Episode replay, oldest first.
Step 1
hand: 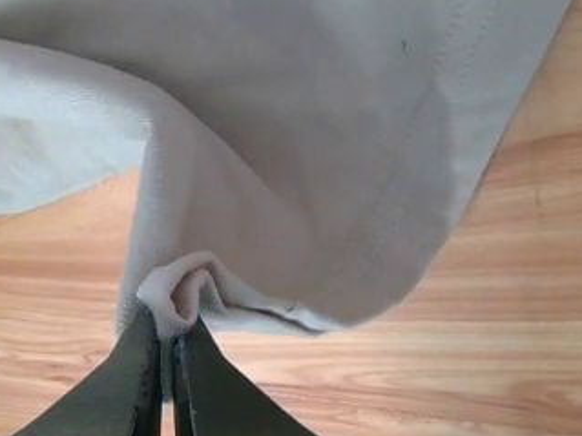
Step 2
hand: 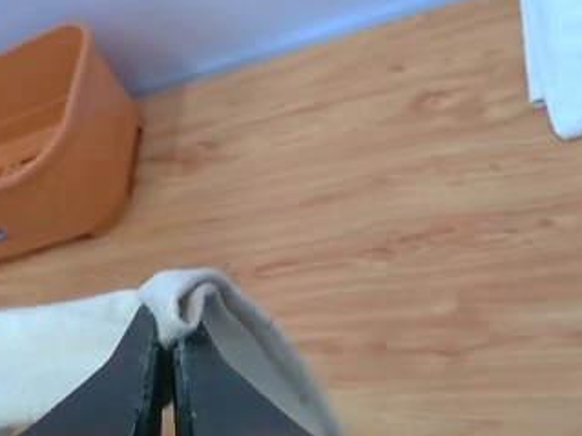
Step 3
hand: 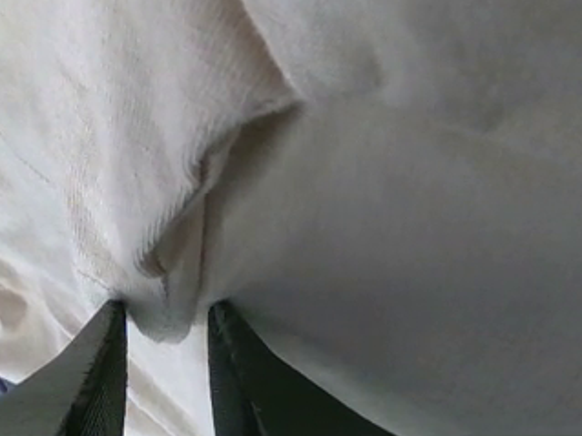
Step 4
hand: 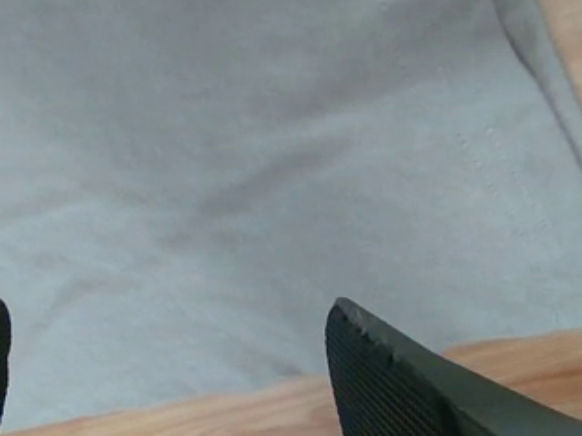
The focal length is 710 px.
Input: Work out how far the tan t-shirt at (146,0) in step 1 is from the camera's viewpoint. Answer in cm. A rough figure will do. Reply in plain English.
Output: 19 cm, roughly.
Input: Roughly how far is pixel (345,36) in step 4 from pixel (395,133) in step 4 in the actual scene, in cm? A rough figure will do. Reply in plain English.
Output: Straight line: 3 cm.
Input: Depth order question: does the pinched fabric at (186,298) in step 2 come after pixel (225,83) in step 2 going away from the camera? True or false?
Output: False.
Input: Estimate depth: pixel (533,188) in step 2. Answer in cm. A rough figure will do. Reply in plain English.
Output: 70 cm, roughly.
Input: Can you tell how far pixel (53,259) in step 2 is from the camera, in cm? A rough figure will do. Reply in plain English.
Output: Looks like 93 cm.
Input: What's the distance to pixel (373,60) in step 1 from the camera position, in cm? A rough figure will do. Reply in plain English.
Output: Roughly 19 cm.
